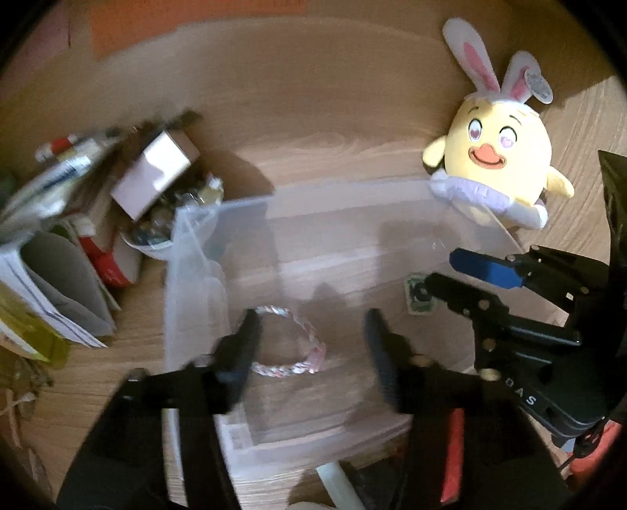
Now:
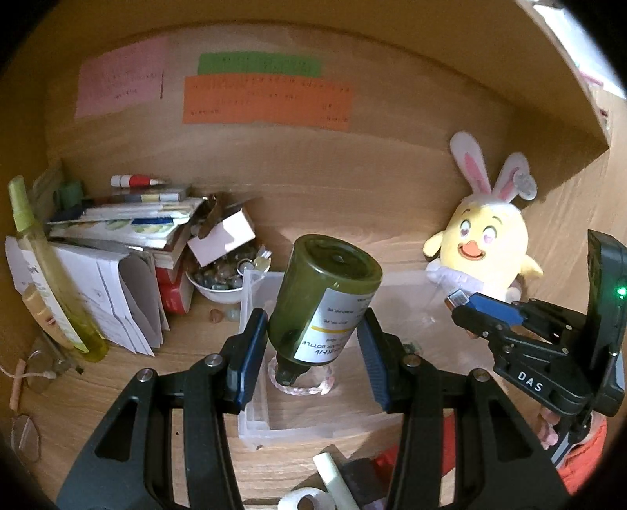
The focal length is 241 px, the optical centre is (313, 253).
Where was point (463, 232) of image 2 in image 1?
[474, 134]
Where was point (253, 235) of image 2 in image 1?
[188, 162]
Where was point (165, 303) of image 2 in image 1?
[105, 278]
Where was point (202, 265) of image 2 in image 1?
[134, 218]
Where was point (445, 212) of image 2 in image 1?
[445, 113]
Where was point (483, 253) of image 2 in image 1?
[502, 160]
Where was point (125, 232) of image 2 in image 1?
[31, 207]
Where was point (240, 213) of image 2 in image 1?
[164, 136]
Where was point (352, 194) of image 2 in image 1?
[322, 91]
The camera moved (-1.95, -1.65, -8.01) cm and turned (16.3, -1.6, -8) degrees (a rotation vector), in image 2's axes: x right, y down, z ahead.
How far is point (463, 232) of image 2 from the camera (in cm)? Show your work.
In image 1: (474, 134)
Lens distortion: too large to triangulate
Estimated depth ≈ 31.1 cm
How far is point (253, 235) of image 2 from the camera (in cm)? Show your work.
In image 1: (188, 162)
Lens distortion: too large to triangulate
Estimated depth ≈ 25.4 cm
